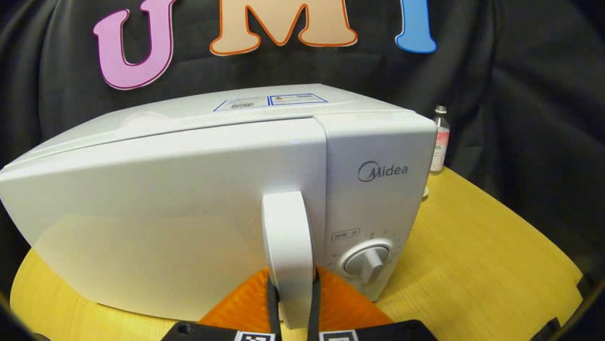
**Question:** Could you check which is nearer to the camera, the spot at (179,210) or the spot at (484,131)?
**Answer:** The spot at (179,210).

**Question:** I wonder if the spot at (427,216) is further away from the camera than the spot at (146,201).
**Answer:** Yes.

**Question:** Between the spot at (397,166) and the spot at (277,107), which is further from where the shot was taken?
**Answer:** The spot at (277,107).

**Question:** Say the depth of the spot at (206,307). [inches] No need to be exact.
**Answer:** About 7 inches.

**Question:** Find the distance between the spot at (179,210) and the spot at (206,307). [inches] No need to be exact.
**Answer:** About 5 inches.

